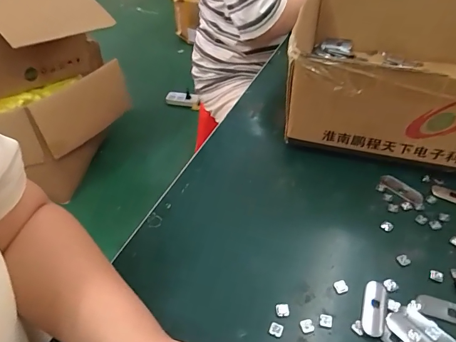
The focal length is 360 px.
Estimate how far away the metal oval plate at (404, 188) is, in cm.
40.7
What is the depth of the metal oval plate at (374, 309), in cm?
30.7
